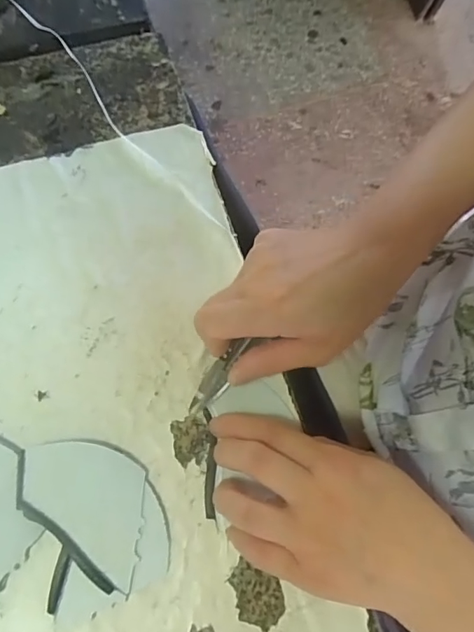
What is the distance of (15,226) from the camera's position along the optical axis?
1.061 feet

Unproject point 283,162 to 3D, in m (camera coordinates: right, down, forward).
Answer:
(0.113, -0.399, 1.291)

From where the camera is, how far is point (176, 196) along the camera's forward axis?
1.145 feet

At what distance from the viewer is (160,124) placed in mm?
369

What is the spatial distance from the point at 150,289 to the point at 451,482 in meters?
0.227

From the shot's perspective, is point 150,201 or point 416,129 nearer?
point 150,201

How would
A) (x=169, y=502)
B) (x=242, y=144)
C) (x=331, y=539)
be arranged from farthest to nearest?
(x=242, y=144), (x=169, y=502), (x=331, y=539)

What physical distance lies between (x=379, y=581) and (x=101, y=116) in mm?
352

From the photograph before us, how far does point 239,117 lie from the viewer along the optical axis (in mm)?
1322

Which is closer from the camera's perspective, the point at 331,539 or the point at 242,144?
the point at 331,539

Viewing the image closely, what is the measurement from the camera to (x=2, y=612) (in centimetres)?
25.6

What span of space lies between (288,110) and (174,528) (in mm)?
1288

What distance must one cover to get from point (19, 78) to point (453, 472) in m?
0.417

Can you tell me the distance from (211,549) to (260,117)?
1.236 metres

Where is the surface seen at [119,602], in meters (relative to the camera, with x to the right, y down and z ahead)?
(-0.067, 0.162, 0.264)

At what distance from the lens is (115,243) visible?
0.332 meters

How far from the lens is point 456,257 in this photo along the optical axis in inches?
15.38

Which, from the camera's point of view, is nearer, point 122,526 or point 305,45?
point 122,526

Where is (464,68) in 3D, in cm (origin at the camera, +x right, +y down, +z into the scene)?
(63.9, -70.7, 148.3)

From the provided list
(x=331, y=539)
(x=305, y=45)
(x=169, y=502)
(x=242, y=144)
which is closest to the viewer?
(x=331, y=539)

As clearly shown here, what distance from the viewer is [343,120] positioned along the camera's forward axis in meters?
1.378

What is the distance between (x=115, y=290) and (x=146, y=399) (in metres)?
0.077

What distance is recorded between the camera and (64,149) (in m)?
0.351
